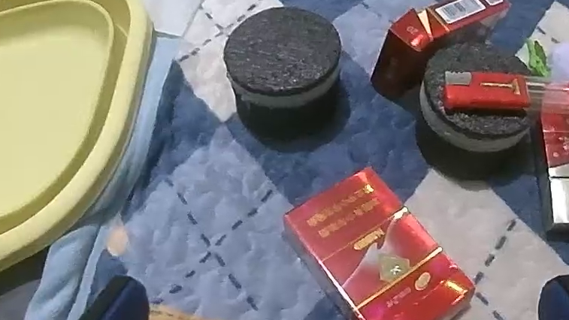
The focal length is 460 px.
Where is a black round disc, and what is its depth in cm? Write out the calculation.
Position in the image: (286, 51)
Opposite edges: (223, 51), (340, 51)
Apparent size = 340 − 223 = 117 px
Physical size ≈ 6.7 cm
Depth = focal length × physical size / apparent size = 460 × 6.7 / 117 = 26.3 cm
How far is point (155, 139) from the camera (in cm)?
27.6
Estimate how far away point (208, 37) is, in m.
0.326
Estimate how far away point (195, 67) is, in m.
0.310
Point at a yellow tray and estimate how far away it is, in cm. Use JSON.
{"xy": [127, 17], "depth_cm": 31.1}
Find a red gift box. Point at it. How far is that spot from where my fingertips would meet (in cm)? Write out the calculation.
Where the fingertips would meet: pixel (339, 268), depth ≈ 13.1 cm
Red gift box: pixel (394, 282), depth ≈ 20.2 cm
Ahead = object depth − fingertip depth = 20.2 − 13.1 = 7.1 cm
Right of the fingertips ≈ 2.5 cm
Down from the fingertips ≈ 2.6 cm
Total distance = √(ahead² + right² + down²) = √(7.1² + 2.5² + 2.6²) = 8.0 cm
